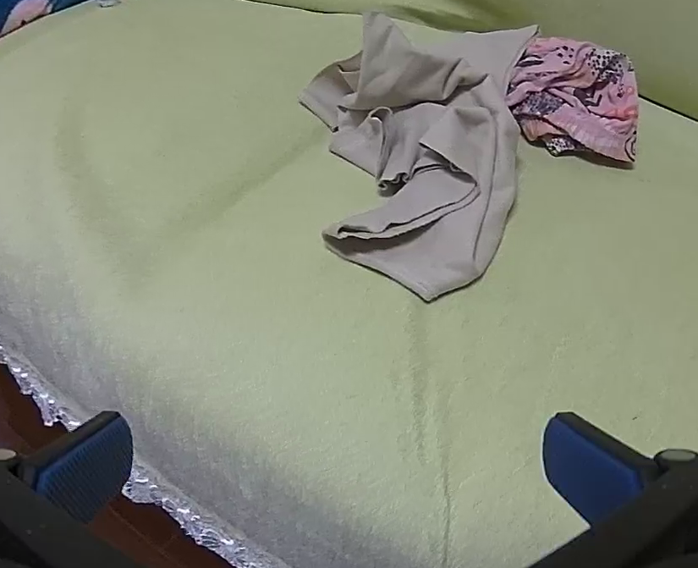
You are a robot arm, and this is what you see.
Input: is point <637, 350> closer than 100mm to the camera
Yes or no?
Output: no
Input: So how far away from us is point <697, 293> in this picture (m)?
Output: about 0.389m
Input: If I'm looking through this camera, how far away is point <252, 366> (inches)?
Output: about 14.7in
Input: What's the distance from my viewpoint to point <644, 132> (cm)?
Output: about 57.8cm
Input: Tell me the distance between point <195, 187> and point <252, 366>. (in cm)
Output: about 19.9cm
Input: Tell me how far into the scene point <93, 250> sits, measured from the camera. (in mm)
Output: about 453mm
